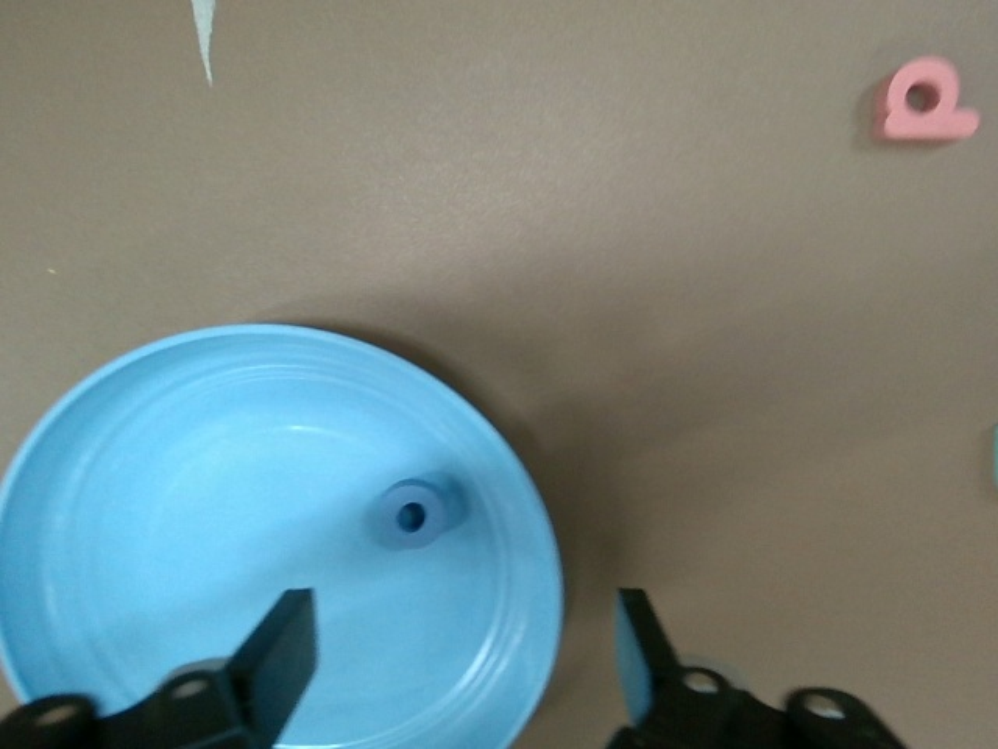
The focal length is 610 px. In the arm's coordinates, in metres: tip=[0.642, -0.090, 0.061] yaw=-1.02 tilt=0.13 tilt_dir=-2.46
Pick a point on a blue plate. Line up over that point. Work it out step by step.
Blue plate: pixel (187, 467)
Spot straight below the gripper: (472, 516)
Error right in the image: about -0.105 m
Error up in the image: about 0.020 m
Image right, in the arm's axes = (cos(yaw), sin(yaw)) = (cos(-1.02), sin(-1.02)) = (0.523, -0.852)
Image up, in the arm's axes = (-sin(yaw), cos(yaw)) = (0.852, 0.523)
Move = error right * image right + error up * image up = -0.105 * (0.523, -0.852) + 0.020 * (0.852, 0.523) = (-0.038, 0.100) m
New position = tip + move = (0.642, -0.090) + (-0.038, 0.100) = (0.604, 0.010) m
Length of the move = sqrt((-0.038)^2 + 0.100^2) = 0.107 m
Already lined up (within 0.02 m)? 0.107 >= 0.02, so no
